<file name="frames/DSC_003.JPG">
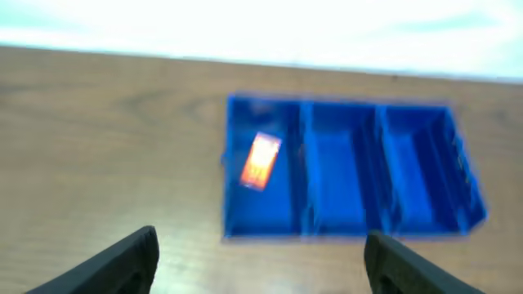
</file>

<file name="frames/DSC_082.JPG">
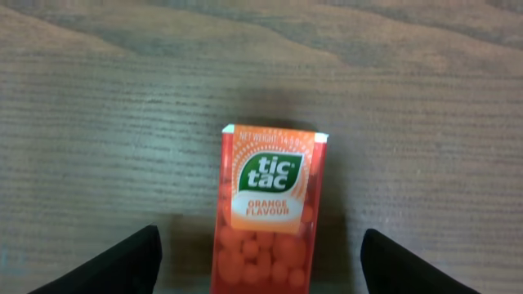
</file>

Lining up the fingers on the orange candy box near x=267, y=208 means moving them 4 mm right and 16 mm up.
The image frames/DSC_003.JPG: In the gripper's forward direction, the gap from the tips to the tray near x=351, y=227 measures 199 mm.
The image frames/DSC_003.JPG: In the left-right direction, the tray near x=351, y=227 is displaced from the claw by 113 mm right.
